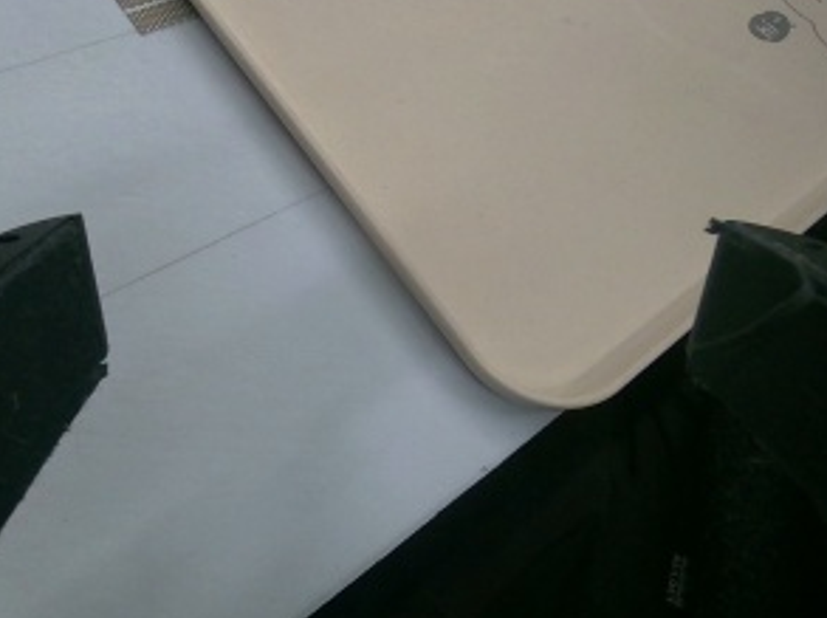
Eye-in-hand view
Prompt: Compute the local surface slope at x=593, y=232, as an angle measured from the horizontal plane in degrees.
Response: 1

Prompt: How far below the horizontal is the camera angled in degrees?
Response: 59

